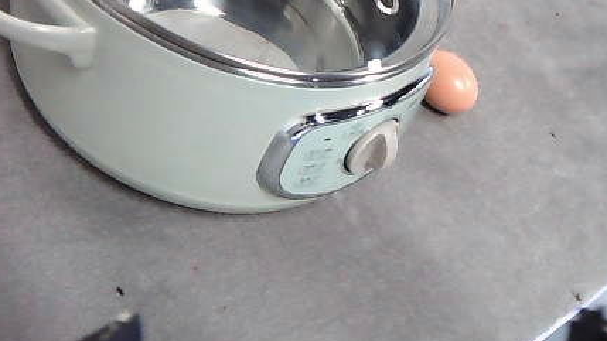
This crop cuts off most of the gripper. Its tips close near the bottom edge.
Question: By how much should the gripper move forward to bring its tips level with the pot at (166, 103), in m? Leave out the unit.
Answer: 0.185

